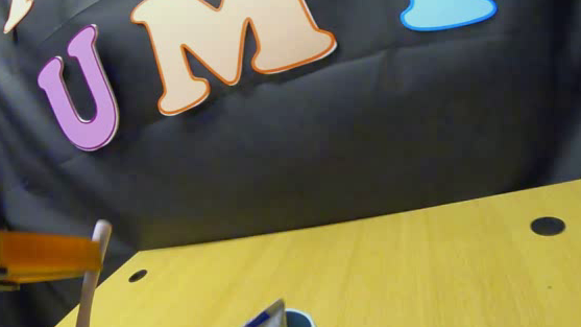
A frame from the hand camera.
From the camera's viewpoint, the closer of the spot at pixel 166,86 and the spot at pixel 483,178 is the spot at pixel 483,178.
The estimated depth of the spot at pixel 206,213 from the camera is 28.3in.
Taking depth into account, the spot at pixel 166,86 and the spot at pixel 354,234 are 19.1in apart.
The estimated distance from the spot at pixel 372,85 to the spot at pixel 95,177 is 27.5in.
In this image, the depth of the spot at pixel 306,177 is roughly 24.7in.
